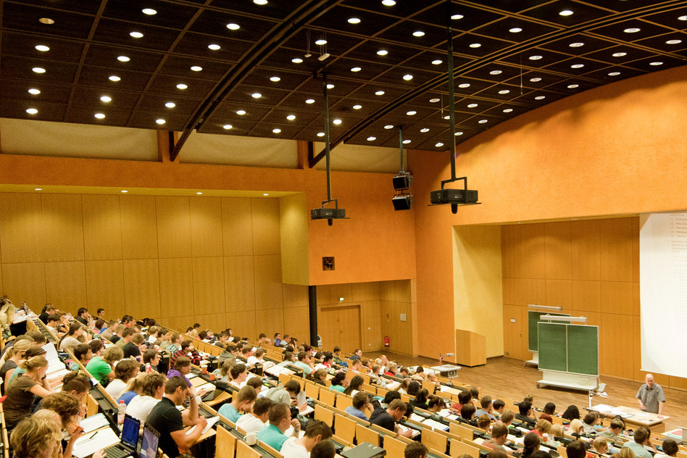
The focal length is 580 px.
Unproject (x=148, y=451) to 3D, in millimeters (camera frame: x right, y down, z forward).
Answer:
(-1365, 1586, 4106)

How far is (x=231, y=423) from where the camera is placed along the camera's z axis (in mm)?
5426

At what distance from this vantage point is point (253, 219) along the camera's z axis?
58.1 feet

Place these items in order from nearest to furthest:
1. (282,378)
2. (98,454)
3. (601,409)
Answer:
(98,454), (282,378), (601,409)

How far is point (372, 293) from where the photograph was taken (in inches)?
756

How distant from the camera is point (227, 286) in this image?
677 inches

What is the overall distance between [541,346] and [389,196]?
262 inches

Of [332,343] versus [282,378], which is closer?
[282,378]

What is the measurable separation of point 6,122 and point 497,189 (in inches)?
448

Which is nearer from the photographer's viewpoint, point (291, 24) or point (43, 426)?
point (43, 426)

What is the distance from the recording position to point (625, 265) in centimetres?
1356

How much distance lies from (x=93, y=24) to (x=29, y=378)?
4.99 meters

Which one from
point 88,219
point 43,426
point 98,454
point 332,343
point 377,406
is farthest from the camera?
point 332,343

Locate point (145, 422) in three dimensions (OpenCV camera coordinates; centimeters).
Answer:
(-153, 152, 456)

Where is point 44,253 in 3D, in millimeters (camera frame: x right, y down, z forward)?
(-7297, 692, 15139)

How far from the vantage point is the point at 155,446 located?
416cm

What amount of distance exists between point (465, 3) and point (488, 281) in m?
10.7

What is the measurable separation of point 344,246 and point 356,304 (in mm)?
2887

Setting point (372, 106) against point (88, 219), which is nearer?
point (372, 106)

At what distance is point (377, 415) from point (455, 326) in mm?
10130

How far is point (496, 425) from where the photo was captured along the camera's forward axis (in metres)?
6.24

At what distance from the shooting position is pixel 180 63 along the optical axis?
31.4 ft

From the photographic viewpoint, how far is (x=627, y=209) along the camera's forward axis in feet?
38.4
